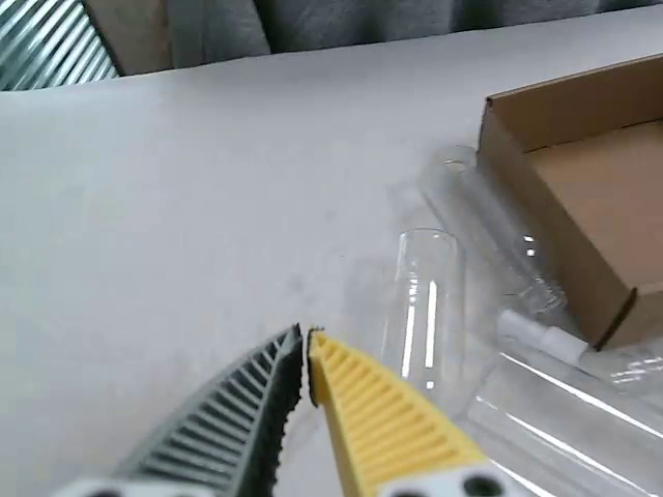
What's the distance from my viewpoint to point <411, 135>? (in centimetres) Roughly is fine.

Close to 35 centimetres.

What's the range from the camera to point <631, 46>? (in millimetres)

Point <631, 46> sits about 383 millimetres away.

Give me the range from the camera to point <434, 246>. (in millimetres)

It's roughly 280 millimetres from the lens.

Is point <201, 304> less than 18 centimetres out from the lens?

No

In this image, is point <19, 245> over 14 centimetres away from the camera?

Yes

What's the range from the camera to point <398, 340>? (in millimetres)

Estimated at 246 millimetres.

